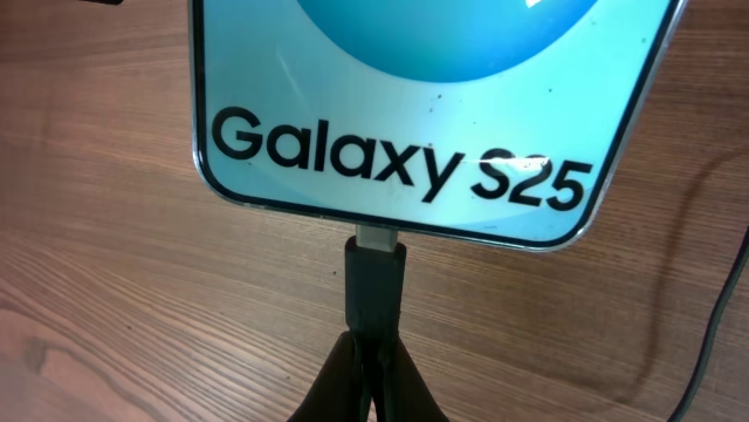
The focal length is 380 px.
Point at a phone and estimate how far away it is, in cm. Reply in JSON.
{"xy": [427, 116], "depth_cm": 5.8}
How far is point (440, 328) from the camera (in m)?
0.278
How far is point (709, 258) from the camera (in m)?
0.223
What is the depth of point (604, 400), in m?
0.238
